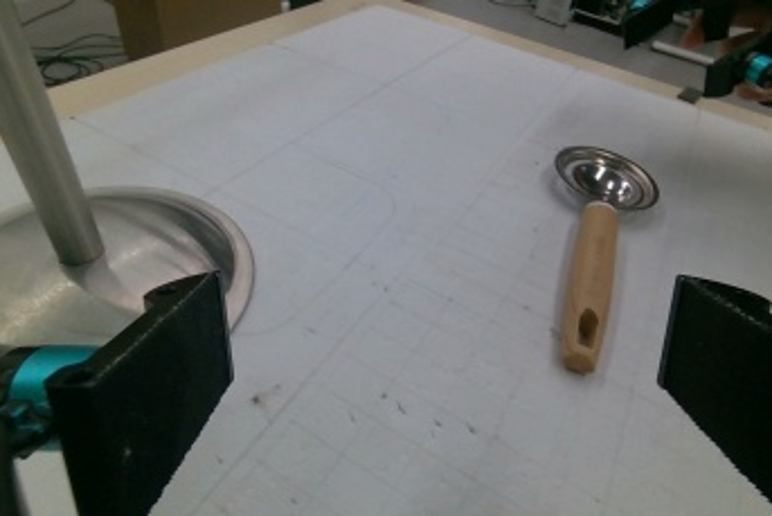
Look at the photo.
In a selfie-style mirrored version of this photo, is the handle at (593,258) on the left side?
Yes.

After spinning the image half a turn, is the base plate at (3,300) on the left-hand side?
No.

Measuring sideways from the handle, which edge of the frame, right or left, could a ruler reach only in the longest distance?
Left.

